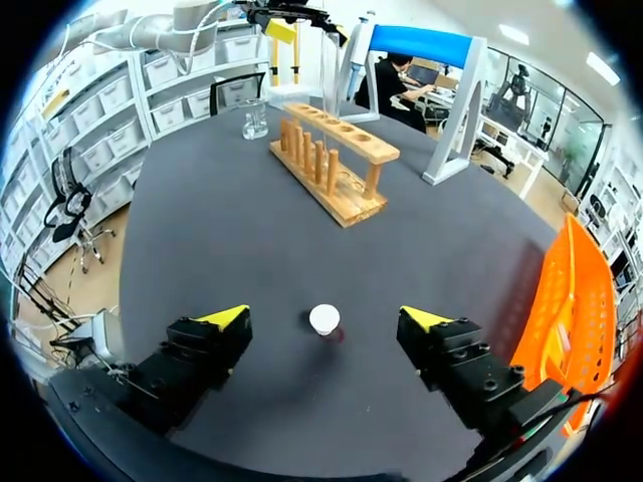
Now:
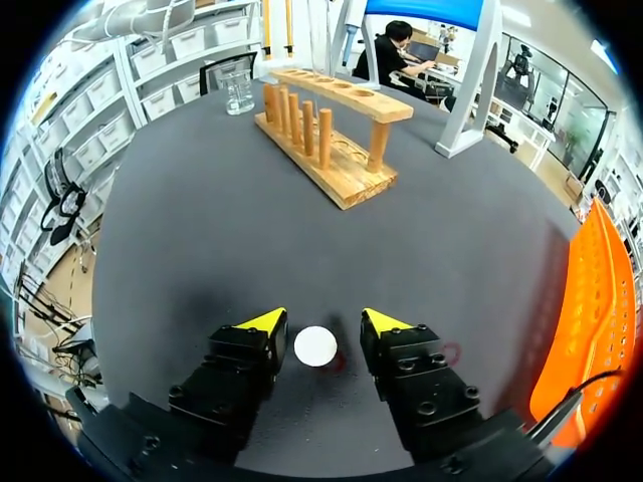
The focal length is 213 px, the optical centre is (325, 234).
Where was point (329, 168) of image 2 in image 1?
[333, 194]
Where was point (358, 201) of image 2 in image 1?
[355, 221]
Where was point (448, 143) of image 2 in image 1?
[433, 172]
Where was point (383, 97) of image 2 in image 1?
[378, 142]
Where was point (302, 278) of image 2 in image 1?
[313, 276]
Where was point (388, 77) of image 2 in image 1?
[389, 101]
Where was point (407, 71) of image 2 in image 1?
[407, 95]
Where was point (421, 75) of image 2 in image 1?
[421, 99]
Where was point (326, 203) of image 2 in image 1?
[330, 222]
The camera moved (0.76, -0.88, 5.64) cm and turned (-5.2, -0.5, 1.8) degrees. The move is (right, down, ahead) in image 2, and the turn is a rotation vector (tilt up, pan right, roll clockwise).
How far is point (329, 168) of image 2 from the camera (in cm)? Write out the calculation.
Match in image 1: (333, 194)
Lens distortion: small
Corrected for the turn = (333, 194) rotated by (5.2, 0.5, -1.8) degrees = (333, 173)
Parallax in y = 173 − 168 = 5 px, too small to triangulate
Depth ≈ 19.7 cm
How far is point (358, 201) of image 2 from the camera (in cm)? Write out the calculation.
Match in image 1: (355, 221)
Lens distortion: small
Corrected for the turn = (355, 221) rotated by (5.2, 0.5, -1.8) degrees = (356, 200)
Parallax in x = 356 − 358 = -2 px, too small to triangulate
Depth ≈ 18.7 cm
